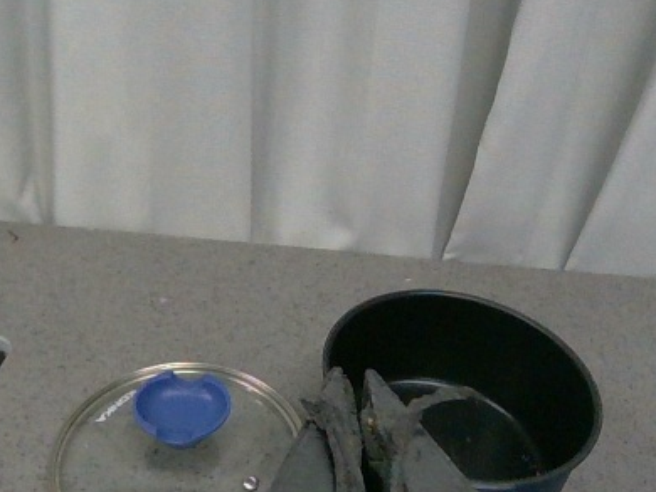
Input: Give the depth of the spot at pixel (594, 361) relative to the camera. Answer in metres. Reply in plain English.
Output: From where the picture was taken, the spot at pixel (594, 361) is about 0.590 metres away.
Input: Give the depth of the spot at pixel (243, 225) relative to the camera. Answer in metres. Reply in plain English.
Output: From where the picture was taken, the spot at pixel (243, 225) is about 0.685 metres away.
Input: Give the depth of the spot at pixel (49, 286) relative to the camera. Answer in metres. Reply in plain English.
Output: From where the picture was taken, the spot at pixel (49, 286) is about 0.600 metres away.
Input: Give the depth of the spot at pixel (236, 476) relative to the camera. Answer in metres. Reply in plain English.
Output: From where the picture was taken, the spot at pixel (236, 476) is about 0.440 metres away.
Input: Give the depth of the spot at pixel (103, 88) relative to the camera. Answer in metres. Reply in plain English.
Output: From where the picture was taken, the spot at pixel (103, 88) is about 0.613 metres away.
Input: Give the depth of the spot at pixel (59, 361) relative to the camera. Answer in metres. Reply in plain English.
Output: From where the picture was taken, the spot at pixel (59, 361) is about 0.519 metres away.
